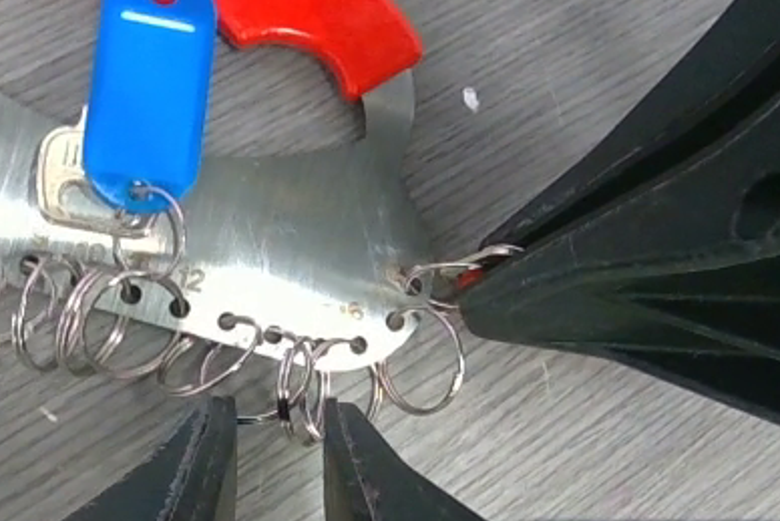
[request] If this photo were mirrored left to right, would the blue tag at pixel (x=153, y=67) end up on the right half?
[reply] yes
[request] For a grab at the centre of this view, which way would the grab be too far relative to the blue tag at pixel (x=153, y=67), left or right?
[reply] right
